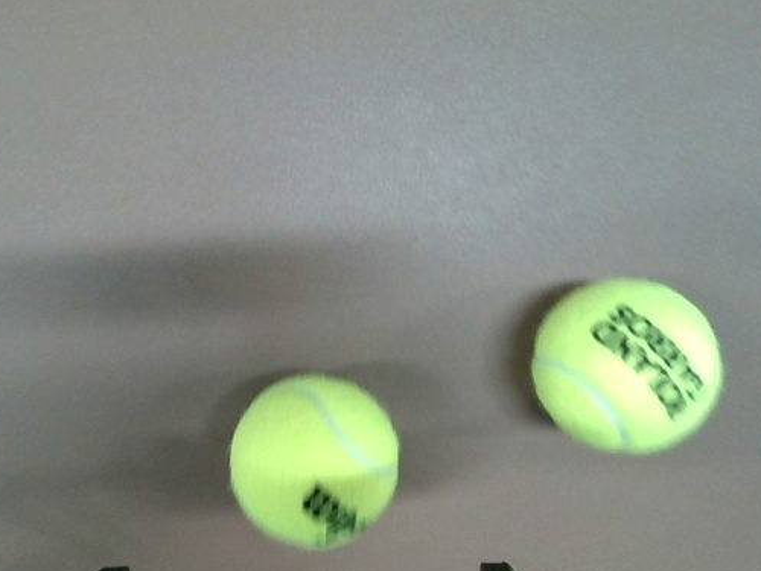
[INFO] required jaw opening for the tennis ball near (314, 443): 0.064 meters
